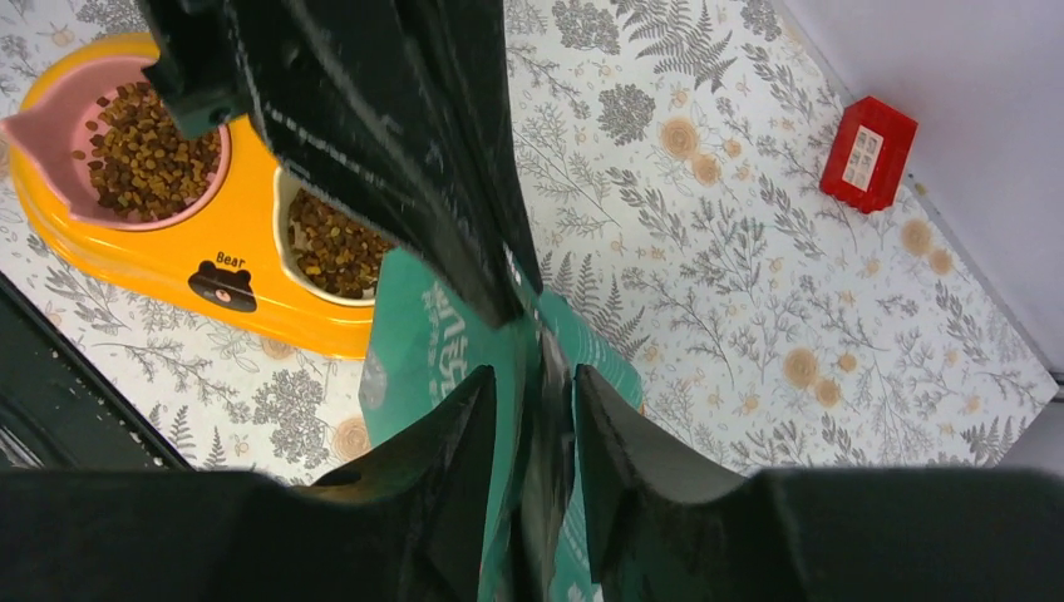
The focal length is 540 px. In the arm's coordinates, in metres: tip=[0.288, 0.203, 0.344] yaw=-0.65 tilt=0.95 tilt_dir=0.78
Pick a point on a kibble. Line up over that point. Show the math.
Kibble: pixel (153, 168)
Where the gripper would land: (534, 373)
Offset right in the picture ~ -0.239 m
Offset up in the picture ~ 0.140 m
Picture right, in the arm's axes = (cos(yaw), sin(yaw)) = (cos(-0.65), sin(-0.65)) = (0.796, -0.605)
Picture up, in the arm's axes = (-sin(yaw), cos(yaw)) = (0.605, 0.796)
Move = offset right * picture right + offset up * picture up = -0.239 * (0.796, -0.605) + 0.140 * (0.605, 0.796) = (-0.106, 0.256) m
Target = tip + move = (0.288, 0.203) + (-0.106, 0.256) = (0.182, 0.459) m
Distance to move = sqrt((-0.106)**2 + 0.256**2) = 0.277 m
Lined up already (within 0.02 m)? 0.277 >= 0.02, so no
